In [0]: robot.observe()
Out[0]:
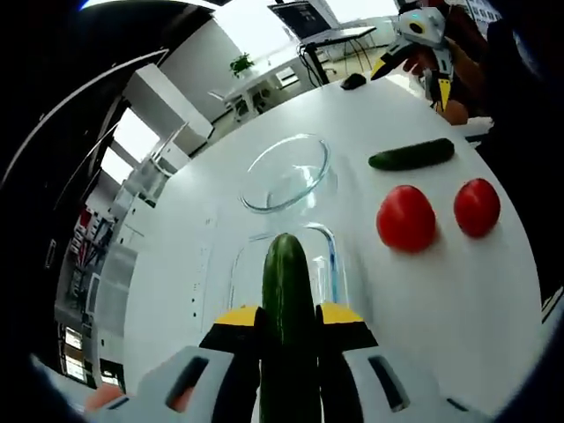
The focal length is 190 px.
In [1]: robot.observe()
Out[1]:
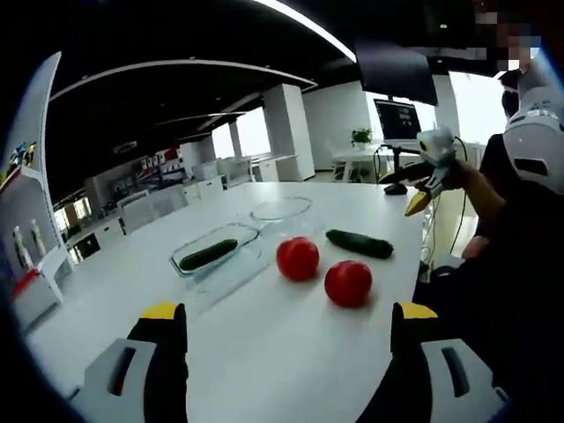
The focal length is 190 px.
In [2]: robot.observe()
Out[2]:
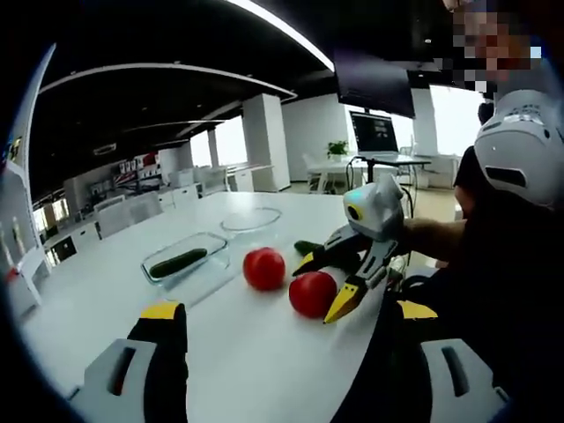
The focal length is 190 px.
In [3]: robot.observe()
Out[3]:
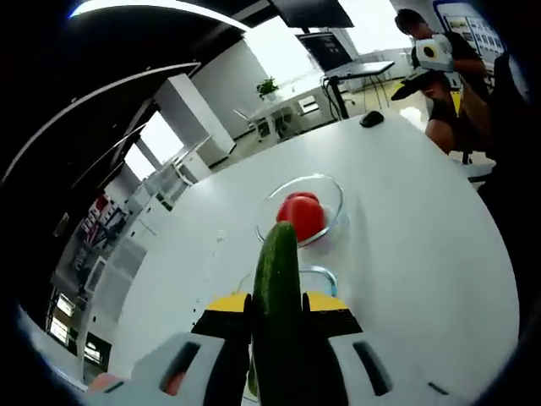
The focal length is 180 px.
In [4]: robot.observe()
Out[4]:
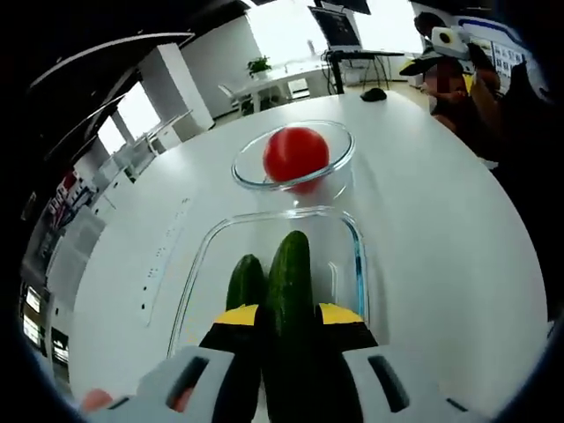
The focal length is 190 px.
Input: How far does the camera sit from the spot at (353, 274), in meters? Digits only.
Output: 0.16
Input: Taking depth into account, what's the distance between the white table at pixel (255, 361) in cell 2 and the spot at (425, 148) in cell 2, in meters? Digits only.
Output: 4.81
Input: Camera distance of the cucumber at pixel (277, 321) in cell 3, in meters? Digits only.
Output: 0.08
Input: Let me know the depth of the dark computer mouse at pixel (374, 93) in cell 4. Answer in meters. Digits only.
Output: 0.44
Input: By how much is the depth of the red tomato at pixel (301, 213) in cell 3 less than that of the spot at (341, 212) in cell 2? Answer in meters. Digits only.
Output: 0.39
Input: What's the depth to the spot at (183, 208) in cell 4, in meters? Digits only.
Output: 0.34
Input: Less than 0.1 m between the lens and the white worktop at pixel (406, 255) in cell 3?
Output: no
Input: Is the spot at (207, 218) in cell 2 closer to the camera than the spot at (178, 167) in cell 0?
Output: yes
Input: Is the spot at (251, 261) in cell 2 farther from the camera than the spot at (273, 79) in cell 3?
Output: no
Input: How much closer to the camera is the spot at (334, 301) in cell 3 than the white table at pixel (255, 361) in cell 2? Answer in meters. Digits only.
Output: 0.08
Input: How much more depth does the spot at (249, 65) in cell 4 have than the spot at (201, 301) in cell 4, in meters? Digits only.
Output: 1.73
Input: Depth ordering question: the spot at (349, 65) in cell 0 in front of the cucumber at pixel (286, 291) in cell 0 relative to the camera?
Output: no
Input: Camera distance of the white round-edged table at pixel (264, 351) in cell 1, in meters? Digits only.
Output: 0.19
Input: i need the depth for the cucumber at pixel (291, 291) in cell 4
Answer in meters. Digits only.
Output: 0.10
